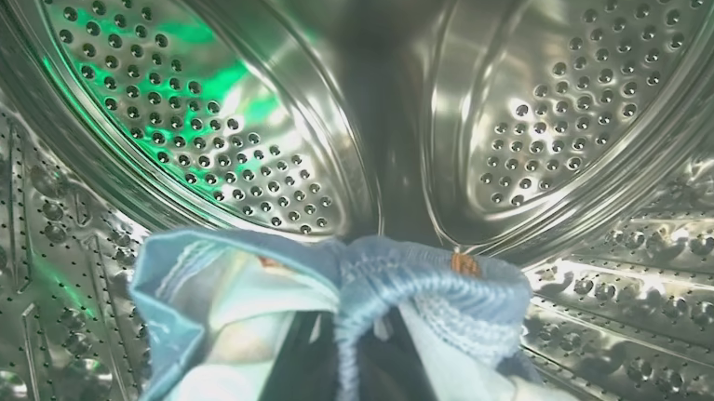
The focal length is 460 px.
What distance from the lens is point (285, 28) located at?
30.7cm

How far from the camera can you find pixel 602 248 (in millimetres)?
340

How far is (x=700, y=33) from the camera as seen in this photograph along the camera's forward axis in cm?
29.2

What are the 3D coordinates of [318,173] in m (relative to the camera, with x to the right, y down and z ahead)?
(-0.032, -0.022, 0.367)

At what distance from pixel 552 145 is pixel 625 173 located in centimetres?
5.6

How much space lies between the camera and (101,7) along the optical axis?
0.962 feet

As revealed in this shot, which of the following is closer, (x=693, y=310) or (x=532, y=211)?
(x=693, y=310)

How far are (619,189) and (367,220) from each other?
0.193 metres

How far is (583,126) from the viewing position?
33.8 cm

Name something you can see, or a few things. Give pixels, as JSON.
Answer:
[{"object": "blue garment", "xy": [436, 294]}, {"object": "steel drum", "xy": [184, 116]}]

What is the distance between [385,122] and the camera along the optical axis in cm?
33.4

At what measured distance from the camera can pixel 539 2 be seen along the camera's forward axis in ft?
0.977

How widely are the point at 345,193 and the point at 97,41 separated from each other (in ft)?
0.669

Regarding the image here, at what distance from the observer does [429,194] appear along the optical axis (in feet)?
1.213

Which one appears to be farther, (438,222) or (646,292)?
(438,222)

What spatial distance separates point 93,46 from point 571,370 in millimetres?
373

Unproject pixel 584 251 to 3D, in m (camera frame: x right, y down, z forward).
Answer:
(0.172, 0.039, 0.352)

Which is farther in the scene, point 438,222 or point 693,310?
point 438,222
